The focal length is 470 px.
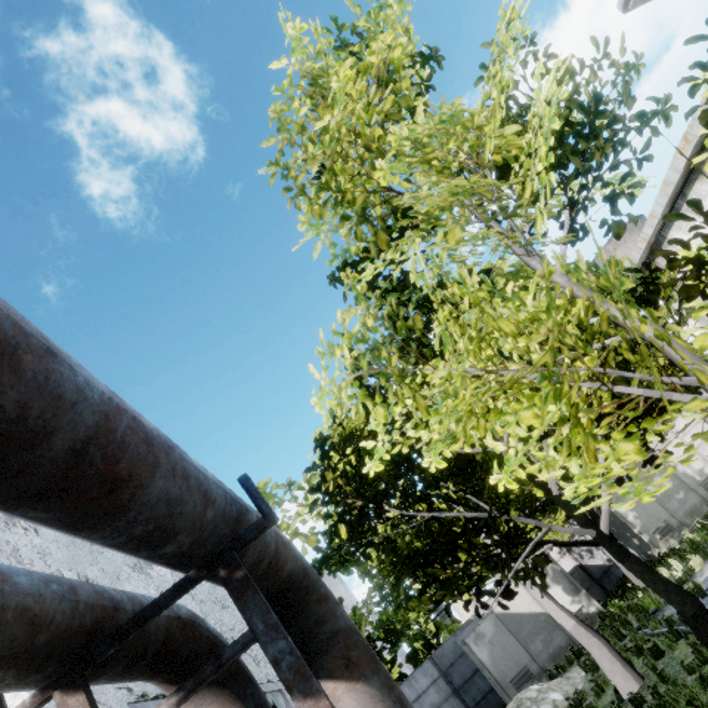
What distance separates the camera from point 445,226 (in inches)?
193

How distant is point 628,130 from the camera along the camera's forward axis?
4565mm

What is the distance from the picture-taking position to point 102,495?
6.12 feet

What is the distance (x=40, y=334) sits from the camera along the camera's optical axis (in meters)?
1.65

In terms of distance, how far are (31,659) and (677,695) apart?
10492 mm

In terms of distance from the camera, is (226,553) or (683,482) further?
(683,482)

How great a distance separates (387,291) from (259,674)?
709 cm

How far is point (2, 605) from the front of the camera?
2159mm

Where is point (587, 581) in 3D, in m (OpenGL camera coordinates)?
(11.78, -11.47, -21.91)

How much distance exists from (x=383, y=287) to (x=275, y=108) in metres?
2.43

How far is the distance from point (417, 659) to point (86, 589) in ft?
104

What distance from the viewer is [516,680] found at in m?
17.2

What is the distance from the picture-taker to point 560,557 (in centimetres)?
2272

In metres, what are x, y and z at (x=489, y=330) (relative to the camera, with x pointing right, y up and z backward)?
(1.05, 0.17, -3.57)

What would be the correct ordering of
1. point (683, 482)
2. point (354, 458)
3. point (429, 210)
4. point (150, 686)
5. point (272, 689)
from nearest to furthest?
point (429, 210), point (150, 686), point (354, 458), point (272, 689), point (683, 482)

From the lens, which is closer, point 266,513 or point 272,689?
point 266,513

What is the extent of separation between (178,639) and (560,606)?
11.4 m

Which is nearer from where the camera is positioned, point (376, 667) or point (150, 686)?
point (376, 667)

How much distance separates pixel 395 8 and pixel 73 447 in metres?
5.61

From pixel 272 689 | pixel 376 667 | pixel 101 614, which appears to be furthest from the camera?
pixel 272 689

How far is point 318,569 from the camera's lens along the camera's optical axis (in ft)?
23.1

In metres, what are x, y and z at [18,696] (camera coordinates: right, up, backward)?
(-2.58, -2.66, -3.60)

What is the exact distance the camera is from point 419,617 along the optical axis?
95.5ft
